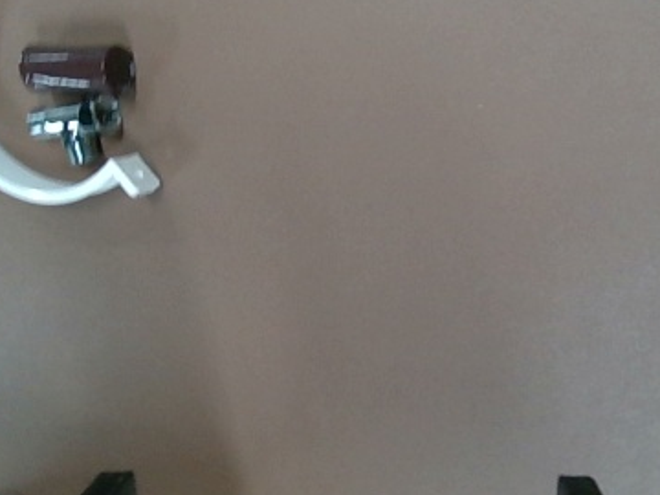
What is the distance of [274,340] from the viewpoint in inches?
18.46

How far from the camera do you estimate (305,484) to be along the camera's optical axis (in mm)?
501

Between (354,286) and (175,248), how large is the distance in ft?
0.41

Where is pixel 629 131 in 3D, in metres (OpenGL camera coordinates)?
(0.153, 0.059, -0.349)

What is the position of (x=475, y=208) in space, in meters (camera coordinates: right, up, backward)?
(0.082, 0.022, -0.392)

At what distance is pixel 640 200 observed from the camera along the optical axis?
0.36m

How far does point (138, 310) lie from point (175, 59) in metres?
0.17

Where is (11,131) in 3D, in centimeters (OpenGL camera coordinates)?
(-20.9, 7.7, -48.6)

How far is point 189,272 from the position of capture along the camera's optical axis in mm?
474

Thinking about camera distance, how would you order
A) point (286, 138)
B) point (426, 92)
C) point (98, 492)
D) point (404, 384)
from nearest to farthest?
point (98, 492)
point (426, 92)
point (286, 138)
point (404, 384)

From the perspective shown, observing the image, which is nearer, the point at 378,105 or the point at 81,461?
the point at 378,105

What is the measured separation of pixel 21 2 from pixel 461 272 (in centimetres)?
31.5

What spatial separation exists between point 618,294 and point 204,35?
0.28 m

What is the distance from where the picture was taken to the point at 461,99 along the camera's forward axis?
37.5cm

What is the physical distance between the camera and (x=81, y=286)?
1.675 feet

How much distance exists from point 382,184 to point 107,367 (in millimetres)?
257

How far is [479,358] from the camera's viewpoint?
1.382 ft

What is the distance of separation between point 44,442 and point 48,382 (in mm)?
59

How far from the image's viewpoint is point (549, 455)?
42.6 centimetres

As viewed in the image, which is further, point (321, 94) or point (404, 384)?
point (404, 384)

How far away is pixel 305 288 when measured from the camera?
44.7 cm

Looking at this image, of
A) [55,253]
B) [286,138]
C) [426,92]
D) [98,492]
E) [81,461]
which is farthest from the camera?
[81,461]

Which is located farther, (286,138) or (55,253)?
(55,253)
